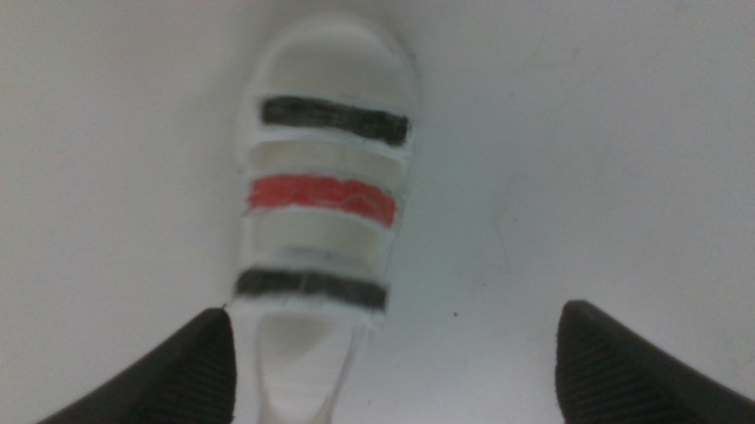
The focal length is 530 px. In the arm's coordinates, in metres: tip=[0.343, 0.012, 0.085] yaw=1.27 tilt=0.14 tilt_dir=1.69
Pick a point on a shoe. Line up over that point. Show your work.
Shoe: pixel (325, 201)
Going straight down, the gripper lands at: (373, 280)
Gap right in the image ~ -0.013 m
Gap up in the image ~ 0.024 m
Image right, in the arm's axes = (cos(yaw), sin(yaw)) = (cos(1.27), sin(1.27)) = (0.296, 0.955)
Image up, in the arm's axes = (-sin(yaw), cos(yaw)) = (-0.955, 0.296)
Move = gap right * image right + gap up * image up = -0.013 * (0.296, 0.955) + 0.024 * (-0.955, 0.296) = (-0.027, -0.005) m
Goal = tip + move = (0.343, 0.012) + (-0.027, -0.005) = (0.316, 0.007) m
Distance to move = sqrt((-0.027)**2 + (-0.005)**2) = 0.027 m
Lined up before the move (within 0.02 m)? 0.027 >= 0.02, so no
